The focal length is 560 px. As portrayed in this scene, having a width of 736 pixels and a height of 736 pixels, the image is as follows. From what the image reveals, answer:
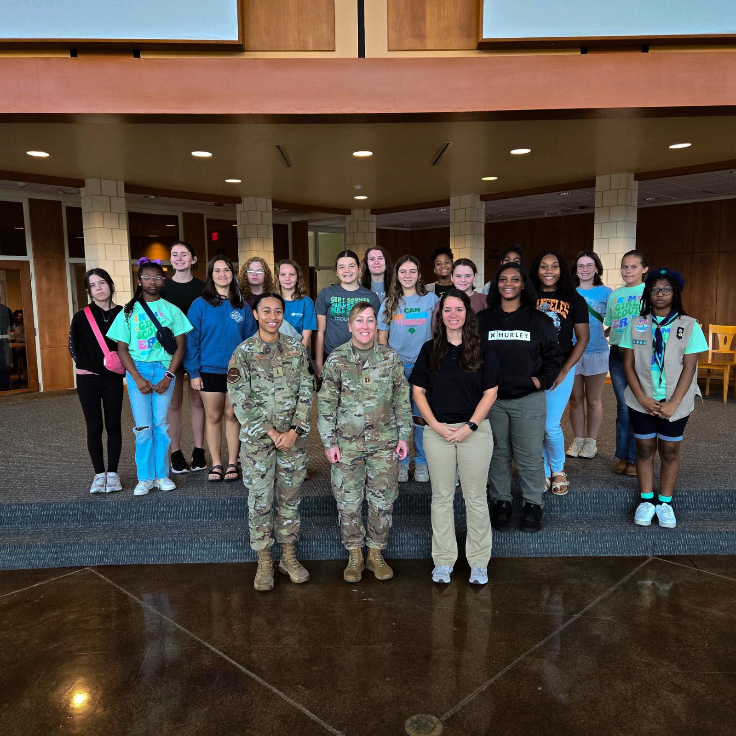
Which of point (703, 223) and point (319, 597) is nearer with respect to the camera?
point (319, 597)

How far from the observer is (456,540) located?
335 centimetres

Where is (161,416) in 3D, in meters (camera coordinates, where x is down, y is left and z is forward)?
(0.32, 1.40, 3.79)

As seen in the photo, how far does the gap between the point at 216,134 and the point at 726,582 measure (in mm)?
5619

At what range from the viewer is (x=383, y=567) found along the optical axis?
3215mm

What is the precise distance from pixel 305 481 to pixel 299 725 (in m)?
2.11

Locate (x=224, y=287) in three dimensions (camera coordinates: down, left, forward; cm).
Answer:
(-55, 99, 388)

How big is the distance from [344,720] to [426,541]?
4.80 ft

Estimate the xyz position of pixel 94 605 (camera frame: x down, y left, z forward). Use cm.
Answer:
(128, 147, 302)

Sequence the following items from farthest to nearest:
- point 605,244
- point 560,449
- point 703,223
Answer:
point 703,223, point 605,244, point 560,449

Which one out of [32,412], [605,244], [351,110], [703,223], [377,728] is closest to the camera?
[377,728]

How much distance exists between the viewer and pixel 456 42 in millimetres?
4656

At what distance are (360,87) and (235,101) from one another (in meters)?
1.04

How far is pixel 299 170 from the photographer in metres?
7.70

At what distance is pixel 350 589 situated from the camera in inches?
123

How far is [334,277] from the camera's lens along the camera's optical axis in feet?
49.0

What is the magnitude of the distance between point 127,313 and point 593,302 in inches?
137

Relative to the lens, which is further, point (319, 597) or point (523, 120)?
point (523, 120)

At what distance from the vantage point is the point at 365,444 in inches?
118

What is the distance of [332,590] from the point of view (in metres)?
3.10

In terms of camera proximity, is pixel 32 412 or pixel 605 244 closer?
pixel 32 412

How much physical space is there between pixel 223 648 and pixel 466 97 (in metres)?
4.34

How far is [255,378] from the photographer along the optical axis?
117 inches
